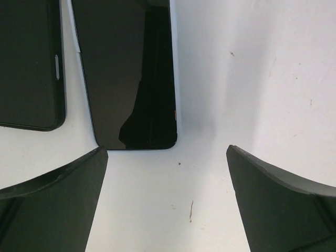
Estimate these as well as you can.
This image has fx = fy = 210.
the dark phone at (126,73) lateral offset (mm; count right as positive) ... -30
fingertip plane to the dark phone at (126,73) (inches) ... 1.8
